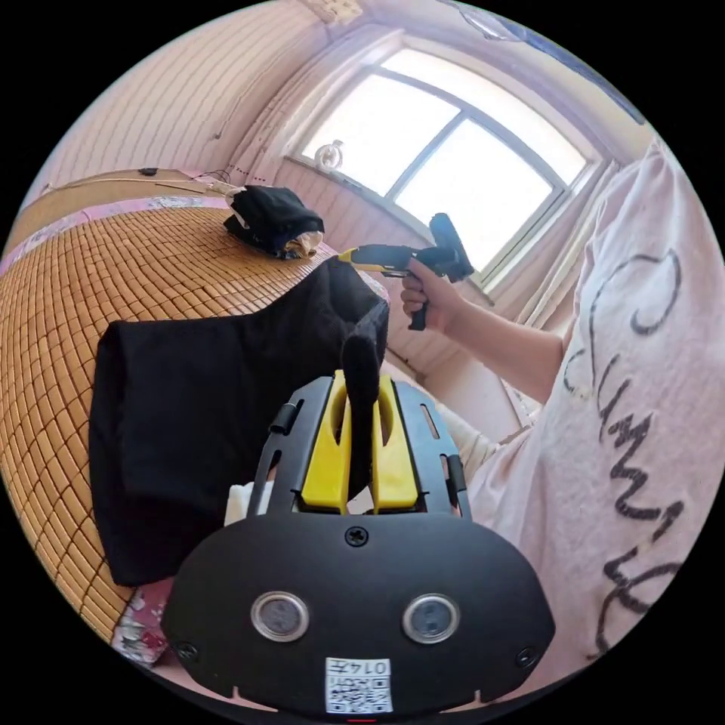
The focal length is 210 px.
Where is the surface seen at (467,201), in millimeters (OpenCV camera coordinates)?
(850, -1406, 1321)

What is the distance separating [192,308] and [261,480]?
414 millimetres

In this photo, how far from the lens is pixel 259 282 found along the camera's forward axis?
495 mm

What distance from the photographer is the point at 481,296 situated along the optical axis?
1.62 meters

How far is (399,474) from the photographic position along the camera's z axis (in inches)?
2.66

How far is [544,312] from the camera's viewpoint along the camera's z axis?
1.30m

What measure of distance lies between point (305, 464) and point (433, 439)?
5.0 centimetres

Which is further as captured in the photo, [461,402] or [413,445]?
[461,402]

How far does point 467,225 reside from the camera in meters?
1.45

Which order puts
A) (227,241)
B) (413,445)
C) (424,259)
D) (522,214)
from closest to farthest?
(413,445), (424,259), (227,241), (522,214)

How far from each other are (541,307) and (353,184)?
183.2 cm

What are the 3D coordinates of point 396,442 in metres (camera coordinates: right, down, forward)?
(0.012, 0.028, 0.079)

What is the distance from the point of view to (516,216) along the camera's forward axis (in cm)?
126.4

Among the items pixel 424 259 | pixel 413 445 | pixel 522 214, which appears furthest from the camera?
pixel 522 214

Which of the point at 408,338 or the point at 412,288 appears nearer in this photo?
the point at 412,288

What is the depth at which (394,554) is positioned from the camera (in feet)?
0.14

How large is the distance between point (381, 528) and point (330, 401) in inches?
2.35

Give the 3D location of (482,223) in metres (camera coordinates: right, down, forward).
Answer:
(1.001, -1.247, 1.403)

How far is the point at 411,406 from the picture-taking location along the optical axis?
0.311ft

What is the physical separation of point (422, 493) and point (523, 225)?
2.26 meters

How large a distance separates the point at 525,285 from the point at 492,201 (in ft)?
2.53

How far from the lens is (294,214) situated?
1.822ft

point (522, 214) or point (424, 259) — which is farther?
point (522, 214)
